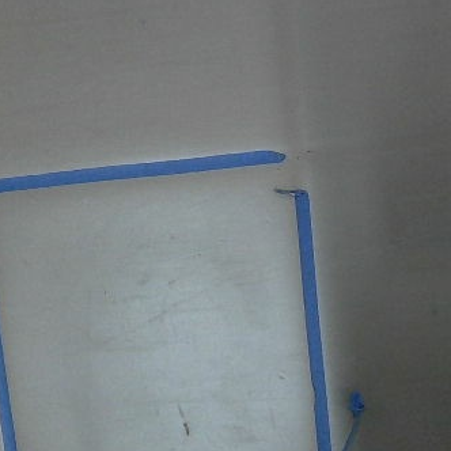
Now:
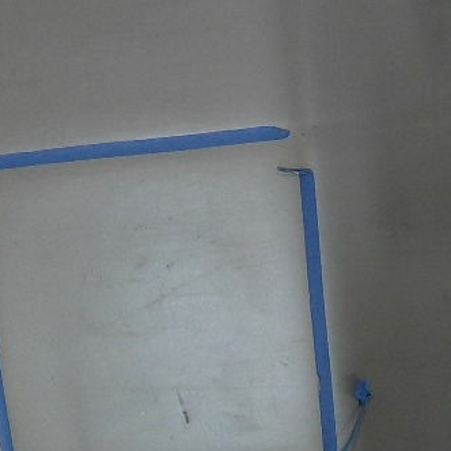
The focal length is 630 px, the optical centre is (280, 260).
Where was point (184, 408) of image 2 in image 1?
[184, 420]
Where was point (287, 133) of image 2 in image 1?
[283, 157]
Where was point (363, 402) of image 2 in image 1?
[357, 414]
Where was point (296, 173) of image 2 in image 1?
[292, 194]
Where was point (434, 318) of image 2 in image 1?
[424, 332]
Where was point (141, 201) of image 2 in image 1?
[145, 221]
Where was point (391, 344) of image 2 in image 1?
[384, 357]
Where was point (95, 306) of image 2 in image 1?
[100, 322]
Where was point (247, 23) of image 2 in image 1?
[246, 54]
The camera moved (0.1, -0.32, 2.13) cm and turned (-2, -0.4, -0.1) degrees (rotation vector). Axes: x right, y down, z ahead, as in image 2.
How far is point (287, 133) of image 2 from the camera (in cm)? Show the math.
In image 1: (283, 157)
Lens distortion: small
With the camera's turn undone = (283, 157) rotated by (2, 0.4, 0.1) degrees = (288, 134)
Parallax in x = 288 - 287 = 1 px, too small to triangulate
Depth by eye: about 42.2 cm
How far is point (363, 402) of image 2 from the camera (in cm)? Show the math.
In image 1: (357, 414)
Lens distortion: small
With the camera's turn undone = (357, 414) rotated by (2, 0.4, 0.1) degrees = (361, 391)
Parallax in y = 391 - 402 = -11 px
Pixels from centre = 391 - 260 = 131 px
Depth = (focal length * move down - pixels from centre * move ahead) / parallax = (630 * (-0.32) - 131 * 2.13) / (-11) = (-201.6 - 279.03) / (-11) = -480.63 / (-11) = 43.7 cm
